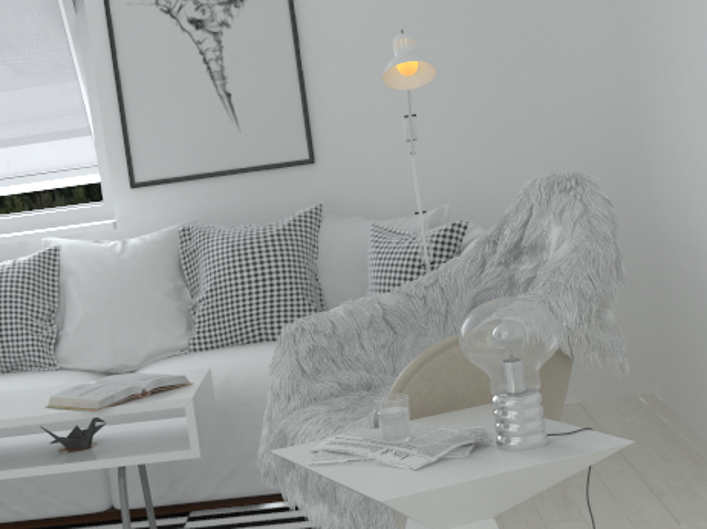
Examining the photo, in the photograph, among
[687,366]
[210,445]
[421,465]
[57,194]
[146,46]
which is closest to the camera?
[421,465]

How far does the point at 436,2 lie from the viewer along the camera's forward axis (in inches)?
203

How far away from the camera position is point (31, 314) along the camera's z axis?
4.73 meters

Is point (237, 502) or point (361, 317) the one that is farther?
point (237, 502)

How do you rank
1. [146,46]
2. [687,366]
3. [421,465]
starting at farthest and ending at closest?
[146,46] → [687,366] → [421,465]

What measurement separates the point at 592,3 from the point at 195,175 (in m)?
1.61

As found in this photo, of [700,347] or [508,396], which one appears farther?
[700,347]

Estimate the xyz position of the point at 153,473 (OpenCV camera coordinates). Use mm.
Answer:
(-627, 658, 4232)

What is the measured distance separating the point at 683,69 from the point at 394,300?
1.23 metres

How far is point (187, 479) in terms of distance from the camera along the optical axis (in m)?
4.23

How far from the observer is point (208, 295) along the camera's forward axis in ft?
15.3

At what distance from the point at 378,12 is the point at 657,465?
6.47ft

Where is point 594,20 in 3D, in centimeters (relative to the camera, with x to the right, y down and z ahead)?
(88, -90, 516)

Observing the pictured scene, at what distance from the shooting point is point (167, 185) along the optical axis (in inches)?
205

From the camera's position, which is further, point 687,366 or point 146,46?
point 146,46

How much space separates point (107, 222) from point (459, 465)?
297cm

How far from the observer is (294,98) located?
5.18m

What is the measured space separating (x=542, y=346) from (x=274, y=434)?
1.07 metres

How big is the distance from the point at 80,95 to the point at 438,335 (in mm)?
2535

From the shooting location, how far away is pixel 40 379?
4479 millimetres

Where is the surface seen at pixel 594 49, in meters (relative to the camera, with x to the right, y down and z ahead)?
(0.89, -0.80, 5.17)

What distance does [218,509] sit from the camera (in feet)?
14.2

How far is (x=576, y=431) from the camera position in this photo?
2.64 m
